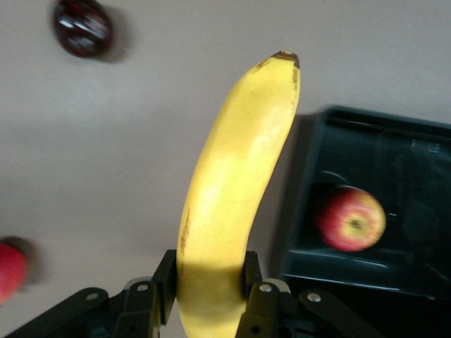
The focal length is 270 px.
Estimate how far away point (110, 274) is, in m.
0.39
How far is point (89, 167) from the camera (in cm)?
35.2
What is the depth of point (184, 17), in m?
0.31
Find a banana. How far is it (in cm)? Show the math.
Pixel: (251, 128)
Edges: (190, 182), (260, 200)
Span in the image = sqrt((260 - 190)^2 + (200 - 182)^2) = 72 px
Actual span ≈ 3.5 cm
Distance = focal length * actual span / span in the image = 270 * 3.5 / 72 = 13.1 cm
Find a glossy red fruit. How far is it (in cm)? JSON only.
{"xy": [82, 22], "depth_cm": 26.7}
